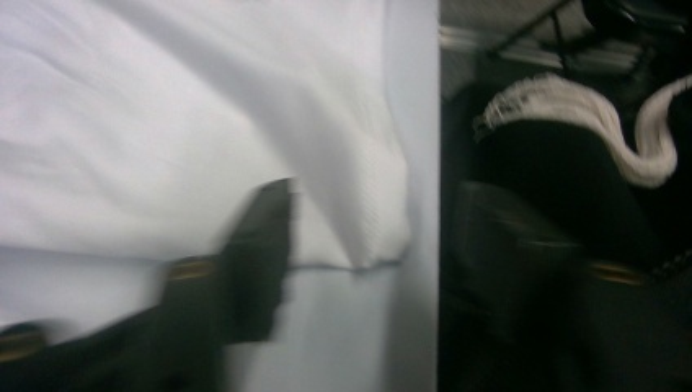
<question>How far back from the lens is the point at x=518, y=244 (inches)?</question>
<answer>About 3 inches</answer>
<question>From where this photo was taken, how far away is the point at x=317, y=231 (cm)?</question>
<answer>About 13 centimetres</answer>
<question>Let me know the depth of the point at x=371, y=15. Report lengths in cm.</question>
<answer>About 19 centimetres</answer>
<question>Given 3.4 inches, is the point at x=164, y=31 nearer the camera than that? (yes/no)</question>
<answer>No</answer>
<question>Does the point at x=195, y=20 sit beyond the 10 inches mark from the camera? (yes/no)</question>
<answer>No</answer>
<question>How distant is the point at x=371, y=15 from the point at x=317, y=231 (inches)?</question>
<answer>About 5 inches</answer>
